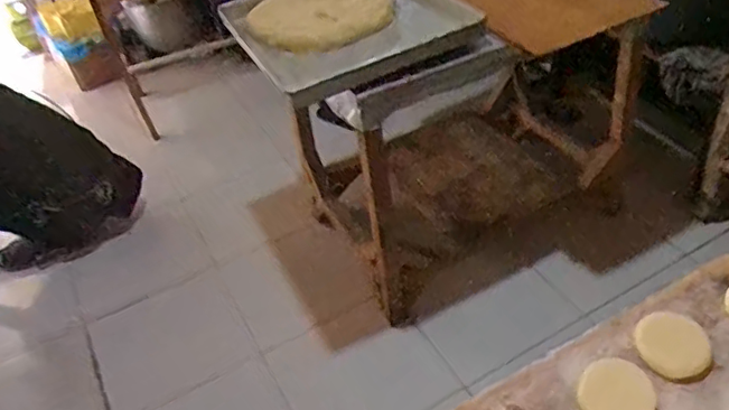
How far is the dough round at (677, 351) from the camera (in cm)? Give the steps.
Edges: (635, 346), (711, 346)
Physical size ≈ 7.3 cm
Size in the image = 711 − 635 = 76 px
Focal length ≈ 650 px
Depth = focal length × physical size / size in the image = 650 × 7.3 / 76 = 62.4 cm
